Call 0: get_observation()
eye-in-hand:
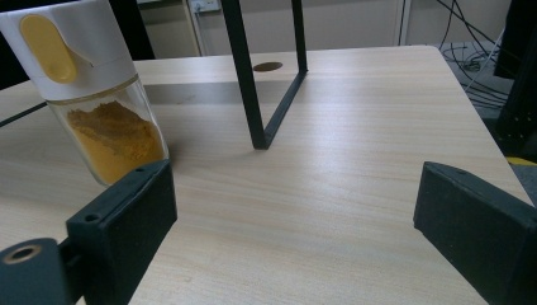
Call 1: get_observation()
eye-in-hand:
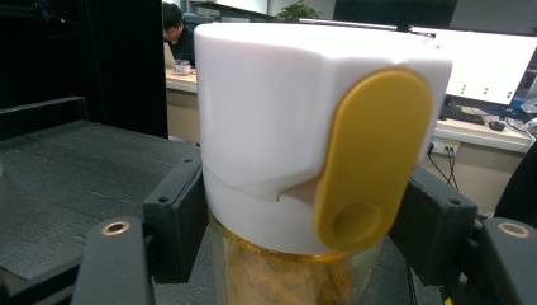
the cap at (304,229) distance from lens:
66mm.
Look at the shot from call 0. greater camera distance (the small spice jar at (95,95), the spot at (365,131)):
The spot at (365,131).
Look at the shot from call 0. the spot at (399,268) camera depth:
171mm.
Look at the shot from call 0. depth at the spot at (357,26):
1280mm.
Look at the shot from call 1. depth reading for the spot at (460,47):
1454mm.
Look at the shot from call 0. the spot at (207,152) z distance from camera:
308mm.
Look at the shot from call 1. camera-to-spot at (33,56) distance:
1107mm.
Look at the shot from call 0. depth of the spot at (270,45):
1537mm.
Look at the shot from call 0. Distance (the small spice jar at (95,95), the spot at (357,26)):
1311mm.
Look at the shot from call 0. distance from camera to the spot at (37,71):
209mm.
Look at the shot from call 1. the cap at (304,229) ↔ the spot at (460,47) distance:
1811mm.
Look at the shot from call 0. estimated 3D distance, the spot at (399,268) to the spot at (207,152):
215mm.
